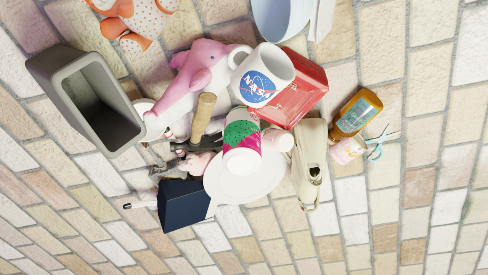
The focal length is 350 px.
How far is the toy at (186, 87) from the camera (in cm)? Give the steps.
Edges: (142, 118), (240, 44)
Actual size ≈ 25.9 cm
Apparent size = √((240 − 142)² + (118 − 44)²) = 123 px
Depth = focal length × actual size ÷ apparent size = 350 × 25.9 ÷ 123 = 73.7 cm
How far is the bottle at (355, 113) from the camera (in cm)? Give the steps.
Edges: (328, 143), (376, 95)
Actual size ≈ 16.3 cm
Apparent size = √((376 − 328)² + (143 − 95)²) = 68 px
Depth = focal length × actual size ÷ apparent size = 350 × 16.3 ÷ 68 = 83.9 cm
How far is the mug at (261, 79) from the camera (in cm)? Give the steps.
Edges: (230, 75), (295, 75)
Actual size ≈ 12.4 cm
Apparent size = 295 − 230 = 65 px
Depth = focal length × actual size ÷ apparent size = 350 × 12.4 ÷ 65 = 66.8 cm
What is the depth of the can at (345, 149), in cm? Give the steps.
Edges: (332, 158), (363, 138)
Actual size ≈ 9.4 cm
Apparent size = √((363 − 332)² + (158 − 138)²) = 37 px
Depth = focal length × actual size ÷ apparent size = 350 × 9.4 ÷ 37 = 88.9 cm
